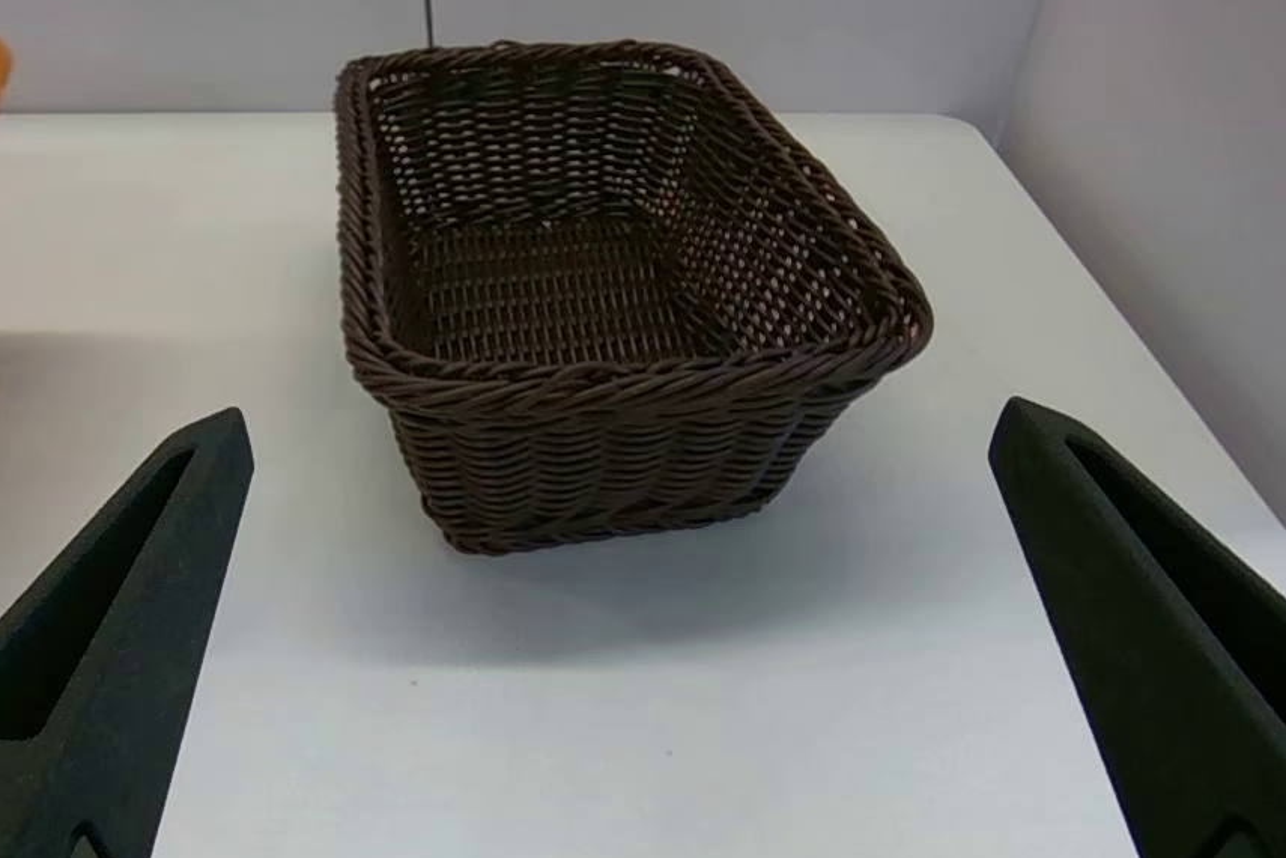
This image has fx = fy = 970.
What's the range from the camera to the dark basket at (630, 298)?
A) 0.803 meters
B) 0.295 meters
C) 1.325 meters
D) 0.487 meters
D
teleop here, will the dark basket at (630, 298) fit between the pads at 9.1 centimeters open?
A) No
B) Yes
A
